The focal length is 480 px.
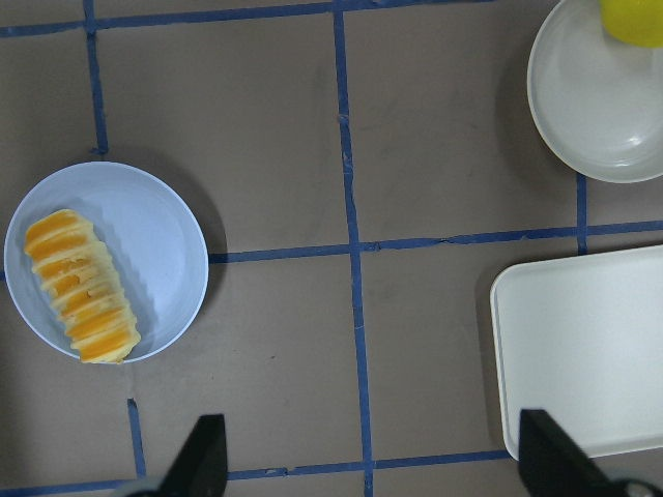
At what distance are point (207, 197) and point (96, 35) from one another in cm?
18.9

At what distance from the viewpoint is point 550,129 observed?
0.48 metres

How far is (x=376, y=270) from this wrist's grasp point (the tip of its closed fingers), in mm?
345

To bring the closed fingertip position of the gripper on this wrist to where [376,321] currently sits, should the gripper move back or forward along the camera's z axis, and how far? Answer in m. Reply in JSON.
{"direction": "forward", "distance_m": 0.348}

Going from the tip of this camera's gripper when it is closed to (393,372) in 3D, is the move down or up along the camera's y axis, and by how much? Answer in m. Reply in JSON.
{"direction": "down", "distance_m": 0.075}

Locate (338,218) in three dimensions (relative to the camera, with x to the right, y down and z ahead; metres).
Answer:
(0.005, -0.030, 0.495)

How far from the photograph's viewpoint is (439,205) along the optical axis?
0.49 m

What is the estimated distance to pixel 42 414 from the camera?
514mm

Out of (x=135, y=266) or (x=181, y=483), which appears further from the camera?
(x=135, y=266)

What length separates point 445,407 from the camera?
520 mm

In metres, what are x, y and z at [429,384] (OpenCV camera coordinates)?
(0.103, 0.146, 0.517)

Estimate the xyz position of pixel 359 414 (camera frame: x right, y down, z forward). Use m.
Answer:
(0.028, 0.179, 0.519)

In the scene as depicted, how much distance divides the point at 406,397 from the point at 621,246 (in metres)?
0.28

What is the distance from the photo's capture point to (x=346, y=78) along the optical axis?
48.0 centimetres

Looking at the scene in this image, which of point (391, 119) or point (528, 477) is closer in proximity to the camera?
point (528, 477)

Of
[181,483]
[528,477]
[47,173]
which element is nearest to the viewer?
[181,483]

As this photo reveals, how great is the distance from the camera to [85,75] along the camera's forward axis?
1.560 feet

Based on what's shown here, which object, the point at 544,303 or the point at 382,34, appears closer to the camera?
the point at 382,34

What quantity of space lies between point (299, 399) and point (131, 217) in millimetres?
258

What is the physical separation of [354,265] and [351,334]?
0.07 metres

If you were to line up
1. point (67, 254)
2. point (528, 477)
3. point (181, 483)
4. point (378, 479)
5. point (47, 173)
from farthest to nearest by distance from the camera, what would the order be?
point (378, 479) > point (47, 173) > point (67, 254) > point (528, 477) > point (181, 483)

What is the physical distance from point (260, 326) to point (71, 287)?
183 millimetres

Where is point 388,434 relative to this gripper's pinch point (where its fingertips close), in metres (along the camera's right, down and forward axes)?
(0.048, 0.144, 0.362)

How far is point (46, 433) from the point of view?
0.52 metres

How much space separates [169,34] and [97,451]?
0.44 meters

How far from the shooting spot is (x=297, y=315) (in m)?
0.51

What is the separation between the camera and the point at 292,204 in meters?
0.49
